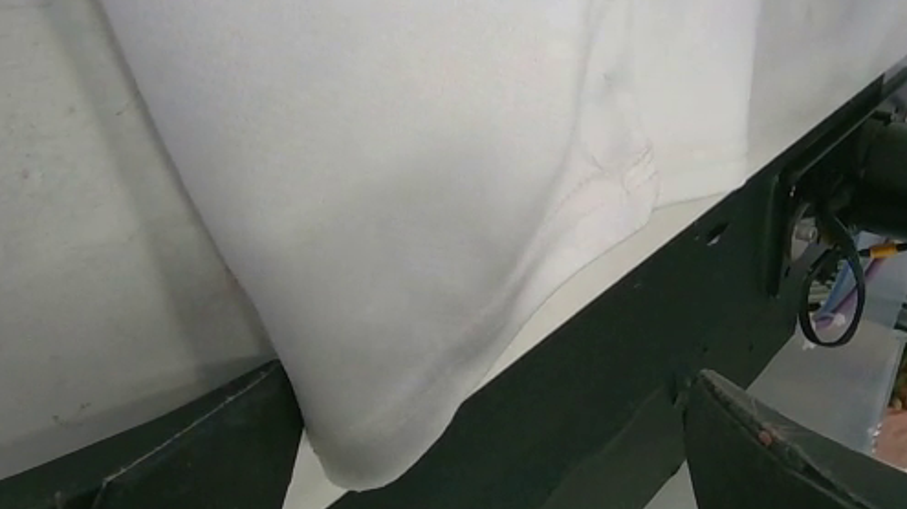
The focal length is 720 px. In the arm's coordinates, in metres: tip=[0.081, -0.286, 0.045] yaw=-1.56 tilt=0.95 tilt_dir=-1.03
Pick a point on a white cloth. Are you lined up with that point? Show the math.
White cloth: pixel (426, 72)
Spot straight below the gripper: (411, 345)
Gap right in the image ≈ 0.014 m
Gap up in the image ≈ 0.058 m
Image right, in the arm's axes = (cos(yaw), sin(yaw)) = (cos(-1.56), sin(-1.56)) = (0.011, -1.000)
Image up, in the arm's axes = (-sin(yaw), cos(yaw)) = (1.000, 0.011)
Move = gap right × image right + gap up × image up = 0.014 × (0.011, -1.000) + 0.058 × (1.000, 0.011) = (0.058, -0.013) m
Target = tip + move = (0.081, -0.286) + (0.058, -0.013) = (0.139, -0.299) m
Distance to move = √(0.058² + (-0.013)²) = 0.059 m
Lined up (within 0.02 m)? 0.059 ≥ 0.02, so no
